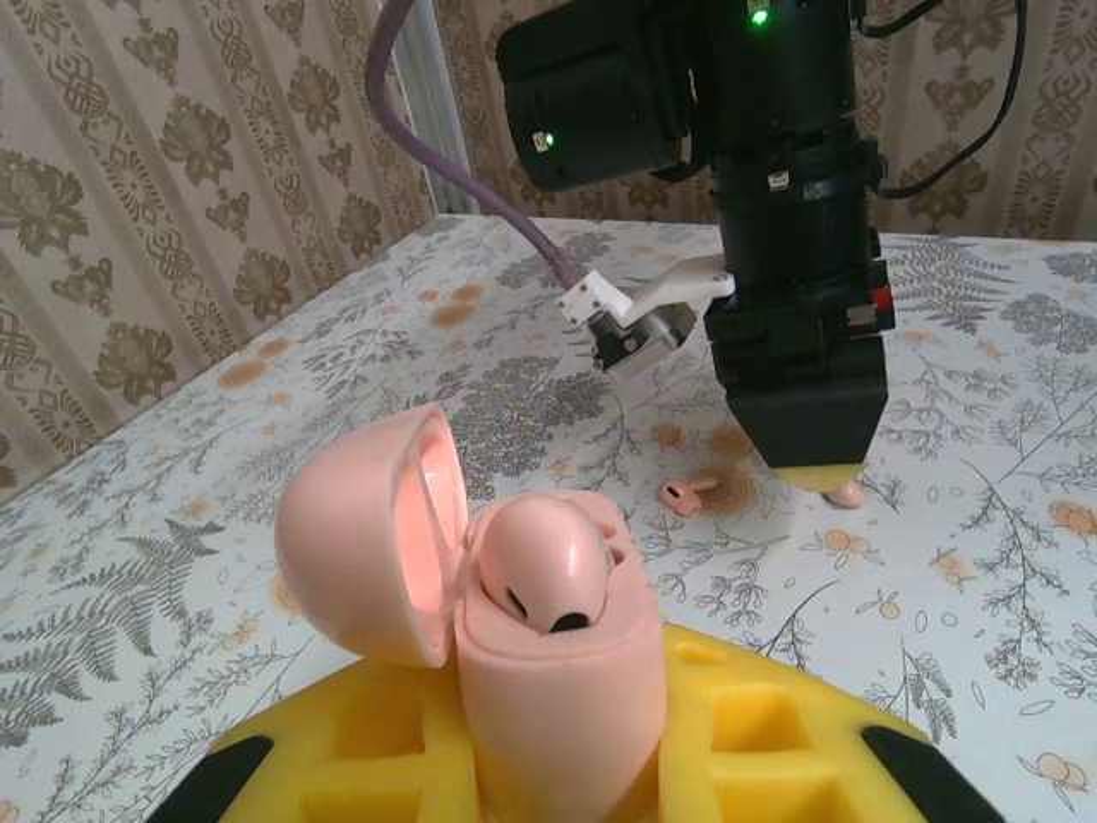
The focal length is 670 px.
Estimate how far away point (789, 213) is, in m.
0.25
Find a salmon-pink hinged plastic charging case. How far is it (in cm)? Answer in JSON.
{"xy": [379, 540], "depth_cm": 5.6}
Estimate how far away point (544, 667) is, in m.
0.06
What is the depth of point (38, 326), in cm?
49.1
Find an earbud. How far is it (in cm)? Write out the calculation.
Position in the image: (545, 561)
Edge pixels: (533, 628), (557, 498)
Size in the image = sqrt((557 - 533)^2 + (628 - 498)^2) = 132 px
Real size: about 1.3 cm
Depth = focal length * real size / size in the image = 670 * 1.3 / 132 = 6.6 cm
